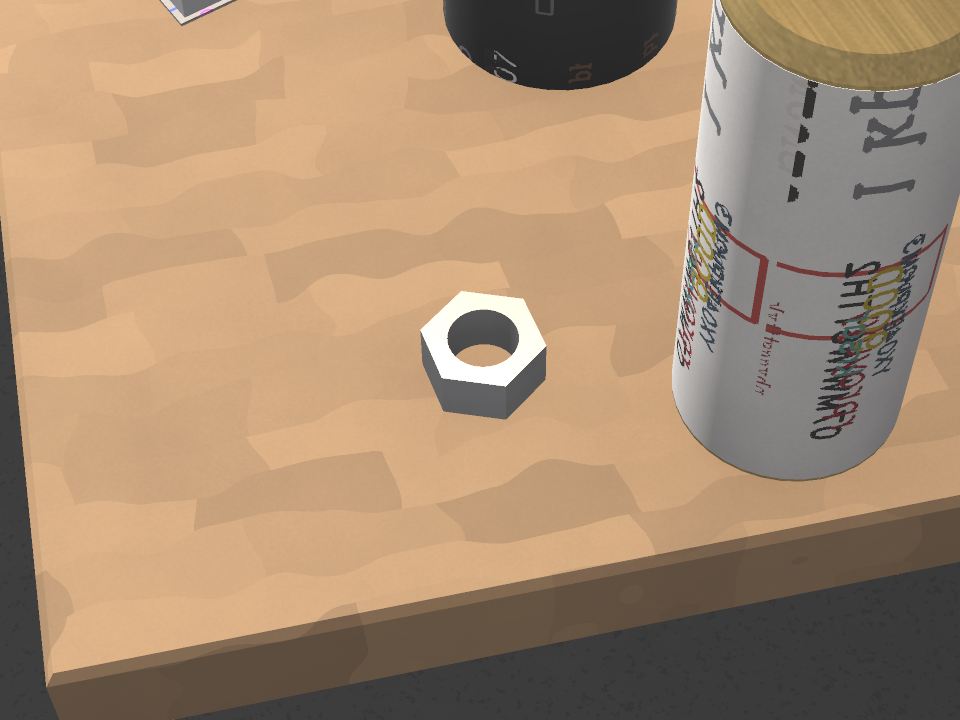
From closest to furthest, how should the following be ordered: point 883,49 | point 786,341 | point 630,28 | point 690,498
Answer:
point 883,49 → point 786,341 → point 690,498 → point 630,28

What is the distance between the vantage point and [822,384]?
0.416 metres

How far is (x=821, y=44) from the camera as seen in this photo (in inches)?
13.60

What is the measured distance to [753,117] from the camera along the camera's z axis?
1.192 ft

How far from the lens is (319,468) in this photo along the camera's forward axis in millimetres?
455

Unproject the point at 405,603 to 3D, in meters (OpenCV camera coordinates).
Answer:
(-0.016, 0.053, 0.434)

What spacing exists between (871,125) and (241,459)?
6.87 inches

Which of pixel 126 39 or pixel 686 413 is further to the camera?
pixel 126 39

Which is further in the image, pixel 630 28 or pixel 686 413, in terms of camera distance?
pixel 630 28

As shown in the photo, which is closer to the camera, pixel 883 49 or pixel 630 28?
pixel 883 49

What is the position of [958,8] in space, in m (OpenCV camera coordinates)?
(0.084, -0.062, 0.350)

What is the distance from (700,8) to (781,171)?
0.184 meters

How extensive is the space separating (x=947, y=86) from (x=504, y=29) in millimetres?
176

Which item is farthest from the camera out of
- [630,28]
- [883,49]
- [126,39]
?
[126,39]

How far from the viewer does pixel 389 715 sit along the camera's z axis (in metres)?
1.211

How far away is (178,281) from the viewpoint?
488 mm

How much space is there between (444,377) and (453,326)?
16 millimetres

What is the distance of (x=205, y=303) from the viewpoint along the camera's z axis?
19.04 inches

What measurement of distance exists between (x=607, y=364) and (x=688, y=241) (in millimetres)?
60

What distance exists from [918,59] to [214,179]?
0.713ft

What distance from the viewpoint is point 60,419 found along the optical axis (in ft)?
1.521

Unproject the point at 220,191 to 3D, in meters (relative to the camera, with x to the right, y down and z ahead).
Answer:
(-0.066, -0.043, 0.505)

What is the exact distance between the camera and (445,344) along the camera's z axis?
18.04 inches
